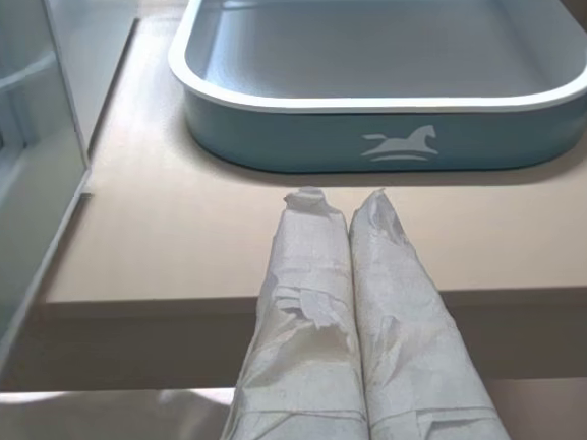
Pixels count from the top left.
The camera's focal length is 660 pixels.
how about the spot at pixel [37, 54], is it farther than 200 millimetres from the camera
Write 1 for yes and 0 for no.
1
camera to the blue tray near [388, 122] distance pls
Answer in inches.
19.1 inches.
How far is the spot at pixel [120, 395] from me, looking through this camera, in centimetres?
66.8 centimetres.
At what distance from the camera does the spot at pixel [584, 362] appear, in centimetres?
46.7 centimetres.
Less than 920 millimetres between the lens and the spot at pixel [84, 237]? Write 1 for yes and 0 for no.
1
